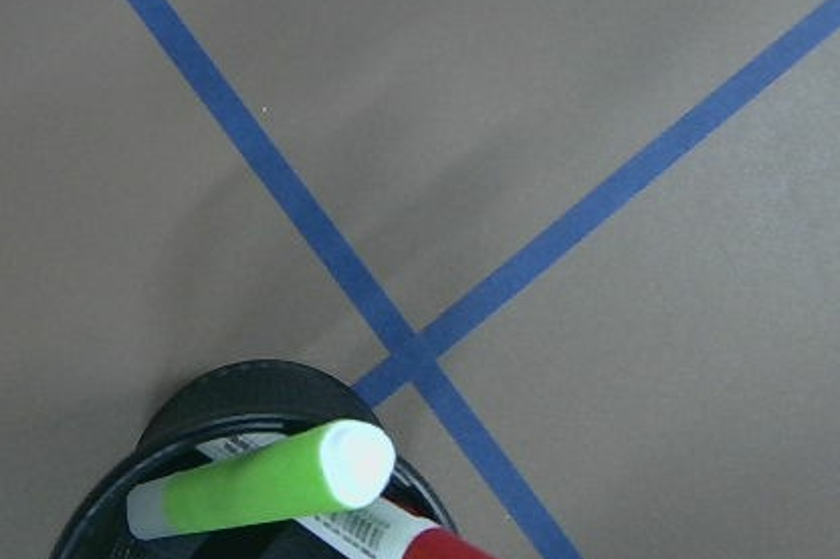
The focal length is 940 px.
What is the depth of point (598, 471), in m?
0.294
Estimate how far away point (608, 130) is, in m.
0.305
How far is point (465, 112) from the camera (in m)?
0.301
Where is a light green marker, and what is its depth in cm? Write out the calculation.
Location: (328, 469)
Edges: (255, 450), (267, 522)
Apparent span = sqrt((267 - 255)^2 + (522 - 450)^2) = 73 px
Real span ≈ 1.4 cm
Distance = focal length * real span / apparent span = 940 * 1.4 / 73 = 18.0 cm
